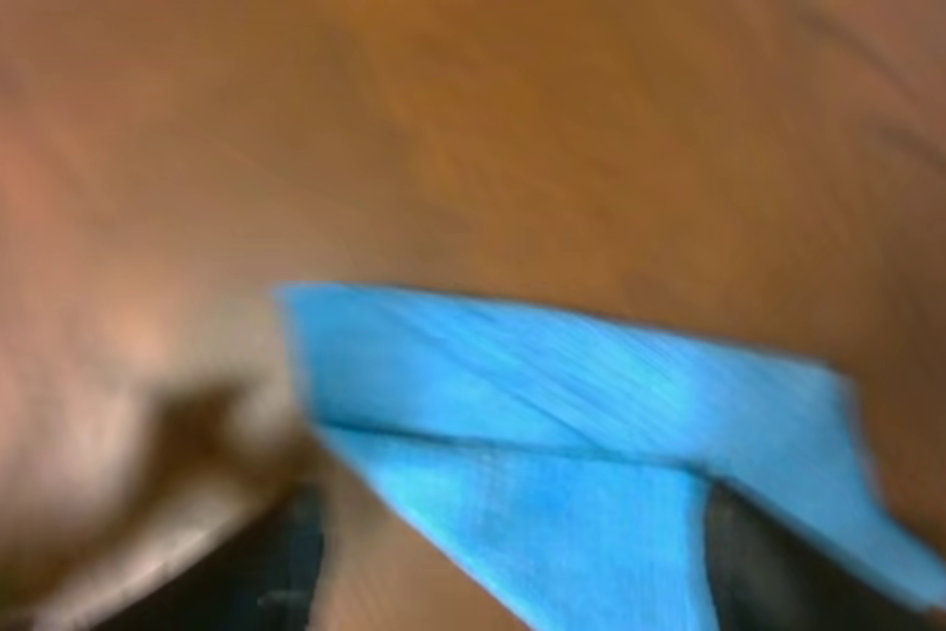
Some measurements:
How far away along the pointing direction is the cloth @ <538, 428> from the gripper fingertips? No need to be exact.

Projected onto the approach axis, the distance from the fingertips to the cloth @ <538, 428> comes to 0.19 metres.

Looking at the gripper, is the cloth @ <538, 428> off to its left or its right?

To bring the tool in line with the cloth @ <538, 428>, nudge it right.

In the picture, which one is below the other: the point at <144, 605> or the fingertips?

The point at <144, 605> appears below the fingertips in the picture.

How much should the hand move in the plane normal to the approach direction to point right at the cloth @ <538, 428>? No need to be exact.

The alignment correction needed for the cloth @ <538, 428> in the gripper's own frame is 0.02 metres to the right and 0.12 metres down.

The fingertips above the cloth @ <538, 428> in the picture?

No.

